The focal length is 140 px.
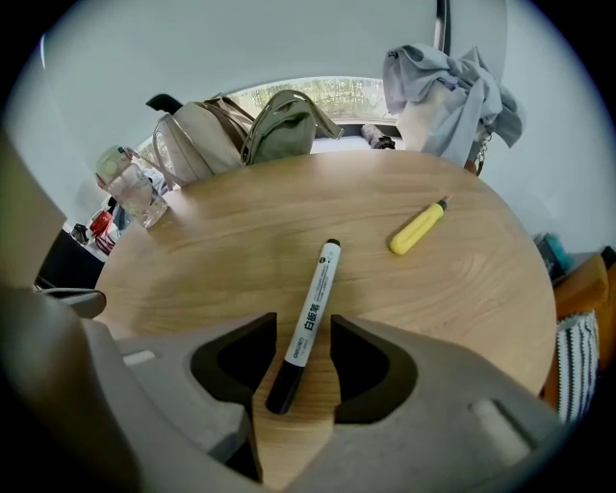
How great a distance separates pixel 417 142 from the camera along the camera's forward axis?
0.307m

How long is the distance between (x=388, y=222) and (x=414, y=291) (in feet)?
0.263

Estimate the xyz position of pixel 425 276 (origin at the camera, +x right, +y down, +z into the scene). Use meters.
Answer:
(0.114, 0.033, 0.112)

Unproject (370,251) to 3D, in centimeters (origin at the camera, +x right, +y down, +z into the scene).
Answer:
(6.5, 1.0, 13.6)

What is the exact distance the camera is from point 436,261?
0.117 meters

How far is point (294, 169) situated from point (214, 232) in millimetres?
174

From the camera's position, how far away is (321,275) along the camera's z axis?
114 mm

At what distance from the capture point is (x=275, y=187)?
22.3cm

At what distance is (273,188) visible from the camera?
22.3 centimetres

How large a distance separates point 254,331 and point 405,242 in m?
0.143

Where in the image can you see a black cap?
(284, 387)

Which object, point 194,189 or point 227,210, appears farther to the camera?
point 194,189

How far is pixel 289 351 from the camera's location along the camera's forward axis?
0.085 metres

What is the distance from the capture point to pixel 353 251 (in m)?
0.138

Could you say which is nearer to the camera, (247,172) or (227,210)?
(227,210)

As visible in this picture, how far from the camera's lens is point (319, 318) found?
0.098 meters

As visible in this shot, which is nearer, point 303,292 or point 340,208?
point 303,292

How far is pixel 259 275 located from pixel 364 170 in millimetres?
229
